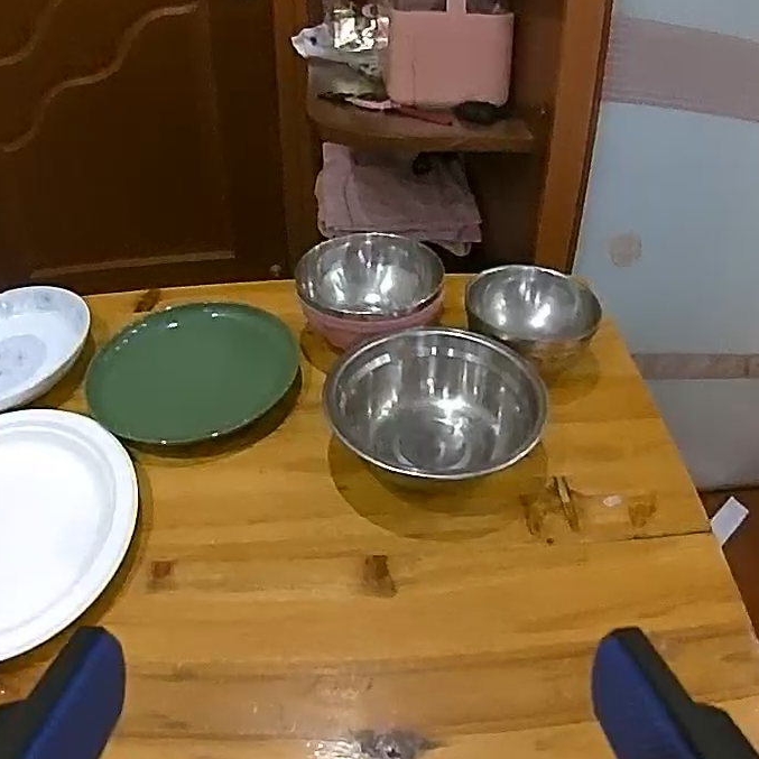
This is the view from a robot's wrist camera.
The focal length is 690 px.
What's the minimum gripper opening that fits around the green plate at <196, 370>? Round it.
Best guess: 18 centimeters.
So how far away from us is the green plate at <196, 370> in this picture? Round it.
Maybe 55 centimeters.
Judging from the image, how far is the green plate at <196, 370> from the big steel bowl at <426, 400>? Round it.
~19 centimeters
